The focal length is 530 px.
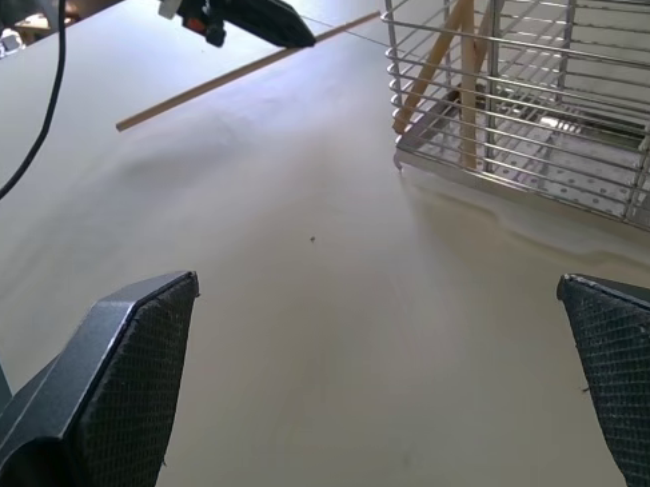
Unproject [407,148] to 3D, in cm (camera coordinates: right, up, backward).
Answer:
(5.5, 6.3, -35.8)

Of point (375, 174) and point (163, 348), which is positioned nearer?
point (163, 348)

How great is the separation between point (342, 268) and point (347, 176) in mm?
85

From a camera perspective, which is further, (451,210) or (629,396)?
(451,210)

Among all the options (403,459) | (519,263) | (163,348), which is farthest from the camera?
(519,263)

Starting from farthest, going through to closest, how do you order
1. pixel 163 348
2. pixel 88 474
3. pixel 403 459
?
pixel 403 459 > pixel 163 348 > pixel 88 474

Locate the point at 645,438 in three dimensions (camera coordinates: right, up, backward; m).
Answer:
(0.047, -0.029, -0.078)

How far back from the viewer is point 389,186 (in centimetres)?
35.9

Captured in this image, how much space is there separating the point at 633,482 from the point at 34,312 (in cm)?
34.7

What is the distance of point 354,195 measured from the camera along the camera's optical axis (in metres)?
0.36

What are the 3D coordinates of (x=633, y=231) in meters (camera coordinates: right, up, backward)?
(0.160, 0.006, -0.281)

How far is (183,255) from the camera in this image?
347 mm

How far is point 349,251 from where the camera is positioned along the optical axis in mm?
324

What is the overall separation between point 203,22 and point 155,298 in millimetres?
349

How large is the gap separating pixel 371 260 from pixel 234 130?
189 mm

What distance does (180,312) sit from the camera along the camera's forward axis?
92 millimetres

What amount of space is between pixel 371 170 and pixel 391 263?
0.291 feet

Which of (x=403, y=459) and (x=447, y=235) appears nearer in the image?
(x=403, y=459)

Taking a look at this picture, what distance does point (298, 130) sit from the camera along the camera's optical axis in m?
0.42

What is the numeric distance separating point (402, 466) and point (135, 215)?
0.26 meters

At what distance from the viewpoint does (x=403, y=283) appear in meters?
0.30

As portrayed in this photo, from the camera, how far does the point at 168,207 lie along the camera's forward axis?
38.4cm

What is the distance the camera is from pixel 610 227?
0.944 feet
